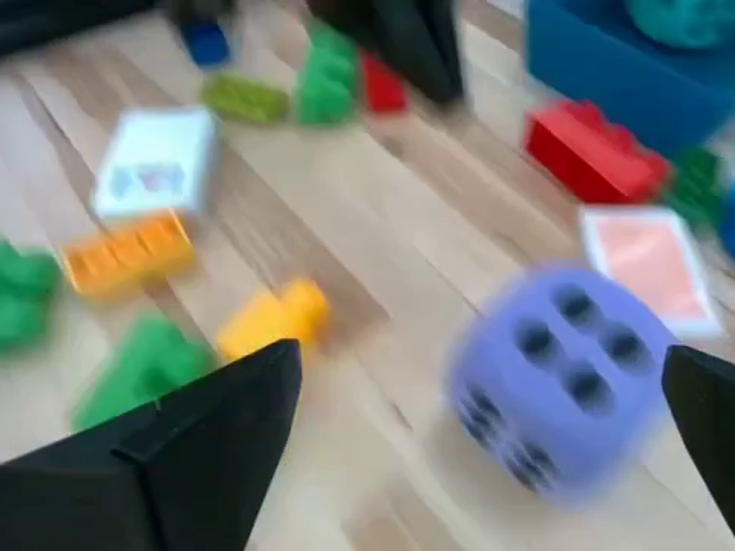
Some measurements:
Straight-line range from the fingertips to the die: 9.8 cm.
